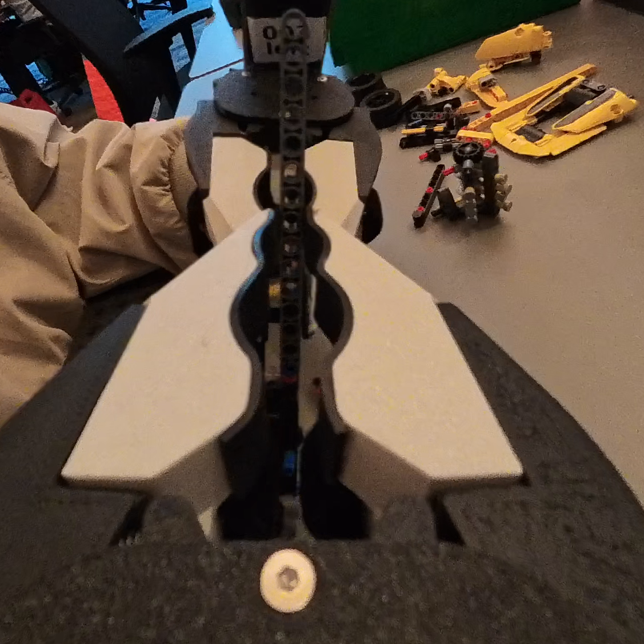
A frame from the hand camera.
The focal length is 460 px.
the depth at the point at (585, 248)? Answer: About 12.1 in
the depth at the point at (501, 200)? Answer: About 13.0 in
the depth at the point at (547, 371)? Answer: About 10.6 in
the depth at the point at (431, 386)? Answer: About 3.2 in
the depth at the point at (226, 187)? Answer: About 7.2 in
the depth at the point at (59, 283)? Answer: About 14.8 in
